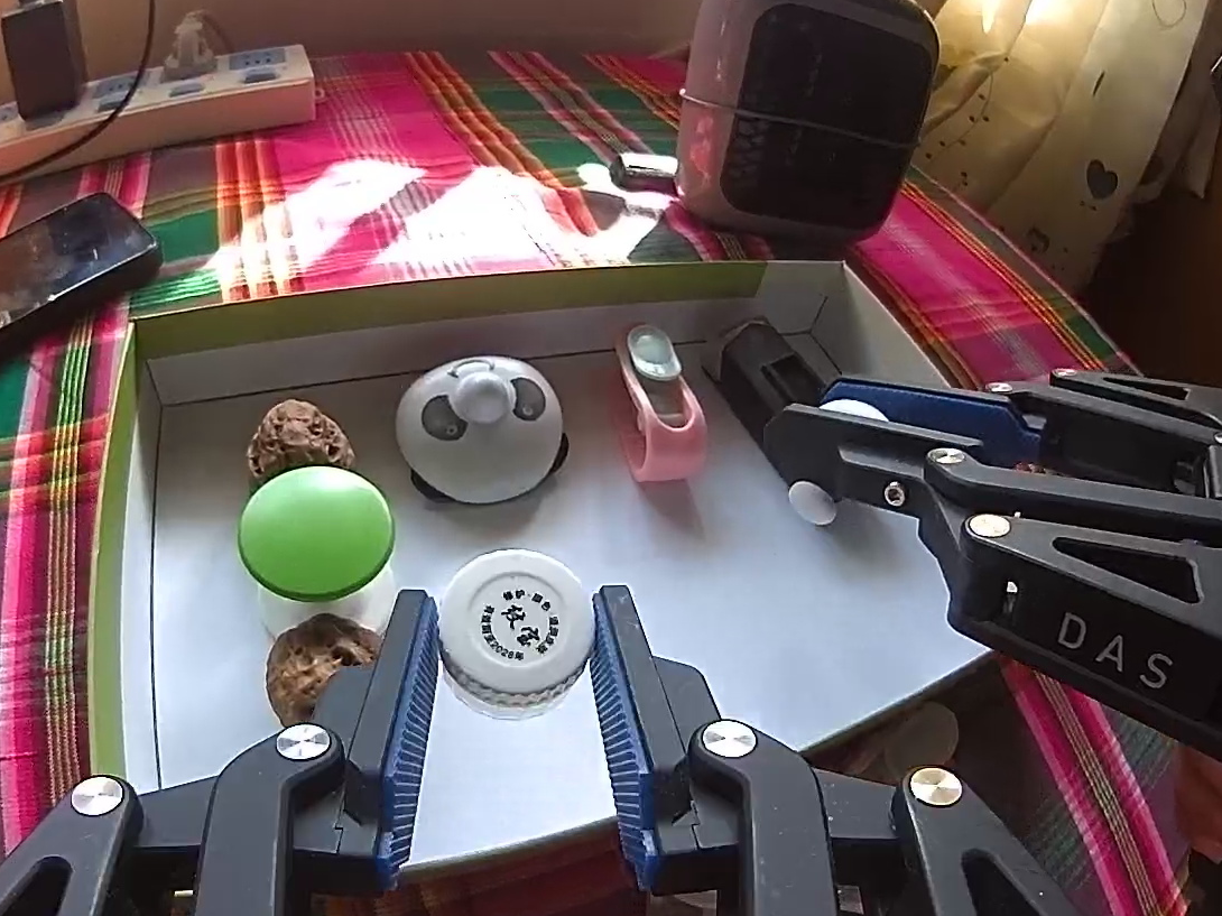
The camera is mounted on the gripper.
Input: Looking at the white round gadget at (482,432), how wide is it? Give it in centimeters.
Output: around 4.4 cm
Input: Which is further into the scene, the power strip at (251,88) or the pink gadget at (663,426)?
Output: the power strip
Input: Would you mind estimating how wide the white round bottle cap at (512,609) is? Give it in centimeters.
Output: around 2.5 cm
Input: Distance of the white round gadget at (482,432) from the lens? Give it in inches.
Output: around 7.1 in
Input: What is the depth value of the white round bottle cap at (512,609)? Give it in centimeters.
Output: around 11.4 cm
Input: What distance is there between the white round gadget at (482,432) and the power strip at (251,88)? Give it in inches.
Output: around 10.2 in
